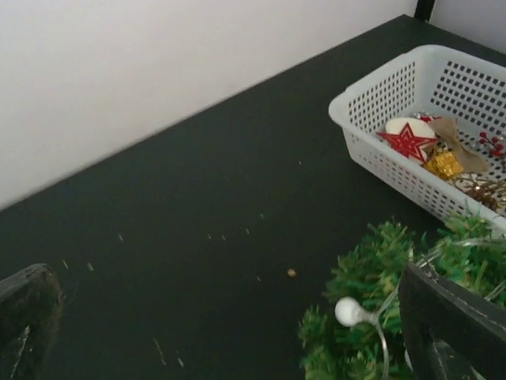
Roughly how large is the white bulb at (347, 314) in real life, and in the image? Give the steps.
Actual size: about 1.7 cm
Endpoints: (340, 322), (359, 303)
Size in the image = sqrt((359 - 340)^2 + (322 - 303)^2) = 27 px
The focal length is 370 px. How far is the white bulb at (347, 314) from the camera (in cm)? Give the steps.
Depth = focal length * actual size / size in the image = 370 * 1.7 / 27 = 23.3 cm
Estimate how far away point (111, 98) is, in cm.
60.9
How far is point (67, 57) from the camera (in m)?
0.53
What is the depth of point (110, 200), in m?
0.61
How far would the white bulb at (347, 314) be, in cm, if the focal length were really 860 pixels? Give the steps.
Depth = focal length * actual size / size in the image = 860 * 1.7 / 27 = 54.1 cm
